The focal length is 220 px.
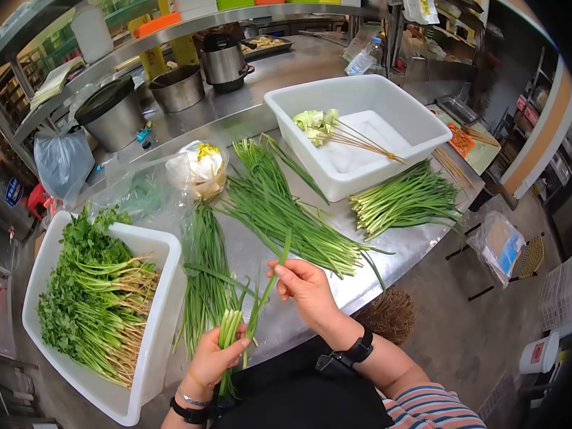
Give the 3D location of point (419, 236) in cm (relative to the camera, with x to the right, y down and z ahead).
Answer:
(35.6, 5.8, 50.6)

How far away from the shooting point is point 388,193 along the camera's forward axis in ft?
1.68

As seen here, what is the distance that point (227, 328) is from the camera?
302 mm

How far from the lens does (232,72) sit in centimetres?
59.0

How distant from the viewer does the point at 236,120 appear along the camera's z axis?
693mm

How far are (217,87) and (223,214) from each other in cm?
45.4

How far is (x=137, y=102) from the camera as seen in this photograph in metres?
0.52

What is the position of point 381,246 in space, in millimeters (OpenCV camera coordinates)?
(233, 76, 496)

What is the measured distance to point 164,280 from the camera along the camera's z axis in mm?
307

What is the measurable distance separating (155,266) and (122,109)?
0.47 metres

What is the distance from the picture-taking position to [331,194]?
55.7 centimetres

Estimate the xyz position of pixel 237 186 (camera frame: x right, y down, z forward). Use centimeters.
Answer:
(-13.1, -7.7, 59.0)

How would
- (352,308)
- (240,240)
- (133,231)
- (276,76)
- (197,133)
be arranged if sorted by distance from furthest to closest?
1. (276,76)
2. (197,133)
3. (240,240)
4. (352,308)
5. (133,231)

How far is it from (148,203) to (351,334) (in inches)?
21.63

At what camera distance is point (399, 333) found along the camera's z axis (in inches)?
24.80

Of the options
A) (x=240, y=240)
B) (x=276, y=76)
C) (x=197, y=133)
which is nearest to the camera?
(x=240, y=240)

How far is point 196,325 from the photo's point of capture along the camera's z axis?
39.3 cm

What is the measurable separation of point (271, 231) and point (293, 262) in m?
0.18

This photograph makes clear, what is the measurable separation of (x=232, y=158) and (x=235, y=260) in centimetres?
33.0

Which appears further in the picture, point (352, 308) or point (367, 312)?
point (367, 312)

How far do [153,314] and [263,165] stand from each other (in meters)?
0.47

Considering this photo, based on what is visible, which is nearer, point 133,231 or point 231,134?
point 133,231

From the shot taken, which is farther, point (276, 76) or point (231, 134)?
point (276, 76)
